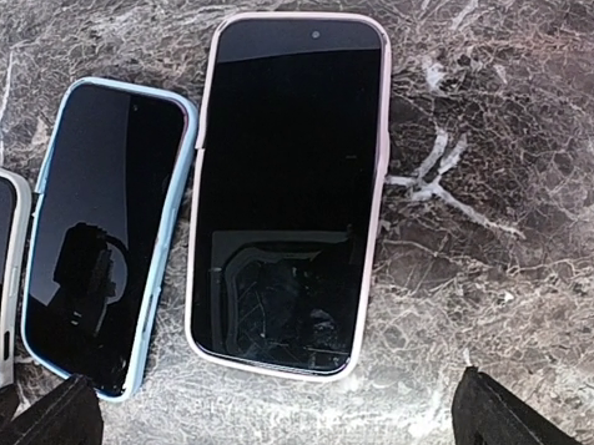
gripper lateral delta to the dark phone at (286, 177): Right: 3 mm
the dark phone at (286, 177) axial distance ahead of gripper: 92 mm
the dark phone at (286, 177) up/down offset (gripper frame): Up: 19 mm
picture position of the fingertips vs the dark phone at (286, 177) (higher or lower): Lower
